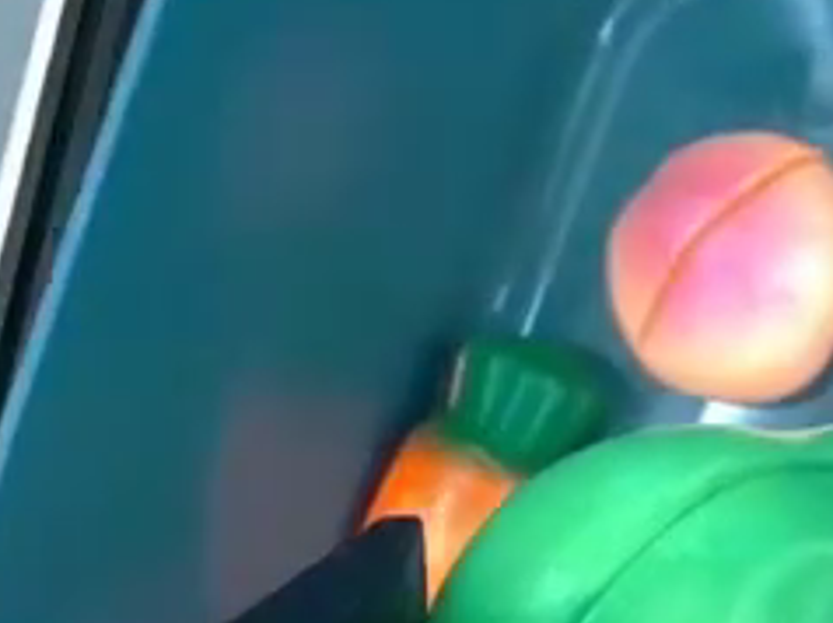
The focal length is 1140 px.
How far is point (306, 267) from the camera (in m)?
0.205
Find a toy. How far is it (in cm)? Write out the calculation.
Position in the image: (747, 246)
Edge pixels: (651, 178), (831, 359)
Apparent size = sqrt((831 - 651)^2 + (359 - 178)^2) = 255 px
True size ≈ 5.0 cm
Distance from the camera = focal length * true size / apparent size = 1140 * 5.0 / 255 = 22.4 cm
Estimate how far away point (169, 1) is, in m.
0.160
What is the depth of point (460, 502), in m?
0.235
